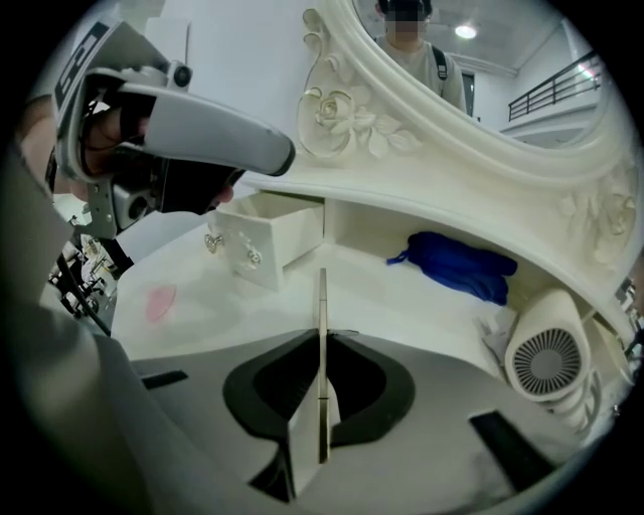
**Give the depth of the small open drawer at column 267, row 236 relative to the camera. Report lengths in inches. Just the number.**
4.9

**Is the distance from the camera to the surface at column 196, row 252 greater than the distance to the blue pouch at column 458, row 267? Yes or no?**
Yes.

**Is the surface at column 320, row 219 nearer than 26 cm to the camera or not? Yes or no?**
Yes.

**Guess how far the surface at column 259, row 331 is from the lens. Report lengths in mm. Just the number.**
125

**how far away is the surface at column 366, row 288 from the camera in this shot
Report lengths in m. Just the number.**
0.162

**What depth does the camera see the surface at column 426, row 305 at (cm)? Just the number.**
13.8

